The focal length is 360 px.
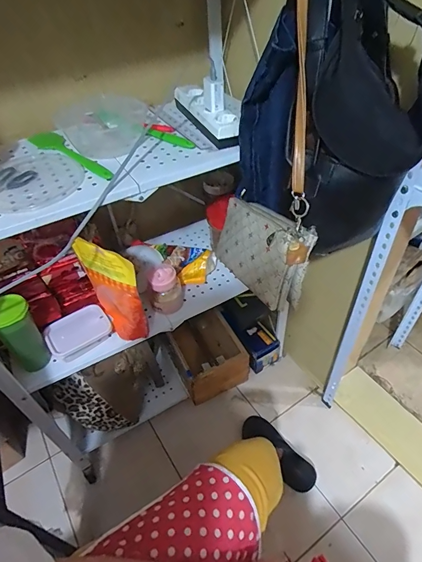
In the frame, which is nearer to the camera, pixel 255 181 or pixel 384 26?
pixel 384 26

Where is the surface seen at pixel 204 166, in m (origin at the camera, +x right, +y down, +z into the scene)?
(-0.012, -0.198, 0.615)

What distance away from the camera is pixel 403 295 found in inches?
42.15

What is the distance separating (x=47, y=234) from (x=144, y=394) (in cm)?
57.6

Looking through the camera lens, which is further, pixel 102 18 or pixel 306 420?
pixel 306 420

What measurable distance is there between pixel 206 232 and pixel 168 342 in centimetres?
39.6

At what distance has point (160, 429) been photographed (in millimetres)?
1149

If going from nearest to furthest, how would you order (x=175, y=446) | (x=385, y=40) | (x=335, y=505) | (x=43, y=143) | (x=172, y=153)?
(x=385, y=40) → (x=172, y=153) → (x=43, y=143) → (x=335, y=505) → (x=175, y=446)

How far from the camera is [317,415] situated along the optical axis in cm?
114.1

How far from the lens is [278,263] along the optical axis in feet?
1.827

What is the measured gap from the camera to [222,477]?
550mm

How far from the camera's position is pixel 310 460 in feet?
3.389

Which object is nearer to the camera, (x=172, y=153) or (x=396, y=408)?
(x=172, y=153)

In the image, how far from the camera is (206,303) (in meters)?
0.893

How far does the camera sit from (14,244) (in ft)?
2.498

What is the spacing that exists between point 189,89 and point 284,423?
0.976 meters

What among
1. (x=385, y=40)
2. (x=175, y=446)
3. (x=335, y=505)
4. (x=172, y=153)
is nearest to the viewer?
(x=385, y=40)

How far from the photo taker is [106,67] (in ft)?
2.757

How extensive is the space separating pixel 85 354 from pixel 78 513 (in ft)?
1.814

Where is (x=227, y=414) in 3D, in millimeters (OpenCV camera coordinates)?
(54, 438, 1165)

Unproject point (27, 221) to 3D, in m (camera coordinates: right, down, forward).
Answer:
(-0.269, -0.087, 0.523)

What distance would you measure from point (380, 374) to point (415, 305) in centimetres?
26.6

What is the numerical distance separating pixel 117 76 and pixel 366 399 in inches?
47.56
